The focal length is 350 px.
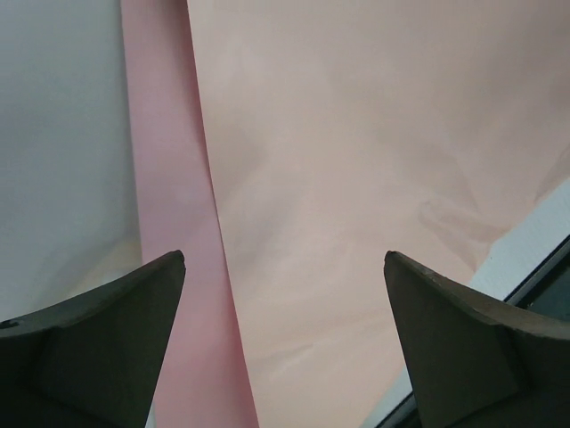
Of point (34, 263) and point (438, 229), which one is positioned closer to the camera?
point (34, 263)

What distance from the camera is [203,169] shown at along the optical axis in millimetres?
218

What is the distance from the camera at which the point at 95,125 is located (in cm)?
19.1

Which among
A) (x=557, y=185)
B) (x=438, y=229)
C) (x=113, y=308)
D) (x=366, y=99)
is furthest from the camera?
(x=557, y=185)

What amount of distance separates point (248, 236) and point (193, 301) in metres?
0.062

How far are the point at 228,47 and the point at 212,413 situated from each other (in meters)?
0.281

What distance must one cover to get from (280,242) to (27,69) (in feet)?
0.573

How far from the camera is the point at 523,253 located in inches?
13.61

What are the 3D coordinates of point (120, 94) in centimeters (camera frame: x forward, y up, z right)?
(18.9, 6.8, -9.1)

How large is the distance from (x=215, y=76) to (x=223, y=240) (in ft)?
0.342

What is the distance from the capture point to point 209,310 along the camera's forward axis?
0.257 metres

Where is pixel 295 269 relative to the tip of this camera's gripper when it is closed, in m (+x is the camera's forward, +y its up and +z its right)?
(0.117, -0.021, 0.008)

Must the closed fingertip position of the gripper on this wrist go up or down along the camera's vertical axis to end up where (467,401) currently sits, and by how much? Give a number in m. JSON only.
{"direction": "down", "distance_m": 0.025}

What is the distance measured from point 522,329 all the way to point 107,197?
210 millimetres

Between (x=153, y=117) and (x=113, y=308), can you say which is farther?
(x=153, y=117)

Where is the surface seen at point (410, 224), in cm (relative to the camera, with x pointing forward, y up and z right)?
(28.5, -0.4, 10.0)

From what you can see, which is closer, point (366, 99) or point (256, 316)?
point (366, 99)

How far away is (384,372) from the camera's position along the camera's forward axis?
0.344 m

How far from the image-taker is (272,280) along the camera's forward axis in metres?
0.264

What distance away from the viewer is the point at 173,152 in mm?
208

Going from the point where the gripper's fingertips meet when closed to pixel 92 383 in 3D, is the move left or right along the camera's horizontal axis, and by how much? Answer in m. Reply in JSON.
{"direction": "left", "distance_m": 0.043}

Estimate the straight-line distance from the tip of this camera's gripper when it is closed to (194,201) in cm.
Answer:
9.8

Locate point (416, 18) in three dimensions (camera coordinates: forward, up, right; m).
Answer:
(0.224, 0.130, 0.084)

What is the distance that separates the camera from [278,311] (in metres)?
0.276

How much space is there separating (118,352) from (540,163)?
0.356 m

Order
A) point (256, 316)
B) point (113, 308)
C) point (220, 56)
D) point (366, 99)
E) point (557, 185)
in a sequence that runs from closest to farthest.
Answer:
1. point (113, 308)
2. point (220, 56)
3. point (366, 99)
4. point (256, 316)
5. point (557, 185)

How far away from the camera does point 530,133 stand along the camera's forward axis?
0.955 feet
